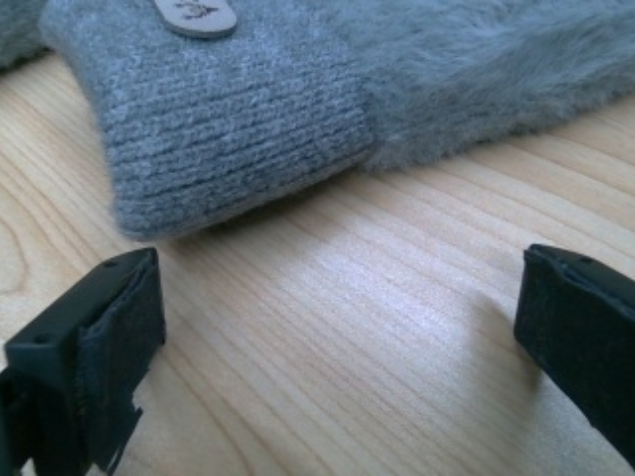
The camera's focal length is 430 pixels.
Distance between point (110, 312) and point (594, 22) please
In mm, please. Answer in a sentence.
The distance of point (110, 312) from point (594, 22) is about 134 mm.
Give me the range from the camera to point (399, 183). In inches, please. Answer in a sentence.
From the viewpoint of this photo, point (399, 183) is 4.8 in away.
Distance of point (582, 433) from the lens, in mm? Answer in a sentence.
Point (582, 433) lies at roughly 93 mm from the camera.
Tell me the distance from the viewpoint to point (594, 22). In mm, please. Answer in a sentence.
Point (594, 22) sits 115 mm from the camera.
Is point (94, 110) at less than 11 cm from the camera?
yes
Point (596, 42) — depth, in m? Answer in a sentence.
In camera coordinates, point (596, 42) has a depth of 0.117 m.
